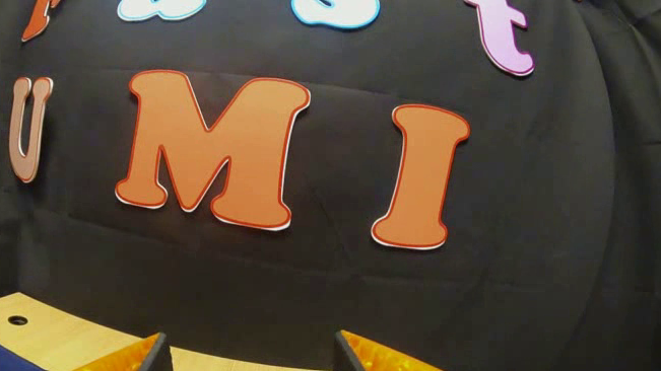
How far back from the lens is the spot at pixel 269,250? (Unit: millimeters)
574
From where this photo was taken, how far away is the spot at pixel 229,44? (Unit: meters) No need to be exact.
0.55
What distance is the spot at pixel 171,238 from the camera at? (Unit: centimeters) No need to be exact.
55
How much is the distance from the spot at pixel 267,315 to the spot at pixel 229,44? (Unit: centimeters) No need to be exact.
62
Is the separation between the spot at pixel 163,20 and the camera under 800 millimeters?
yes
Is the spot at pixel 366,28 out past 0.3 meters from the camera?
yes
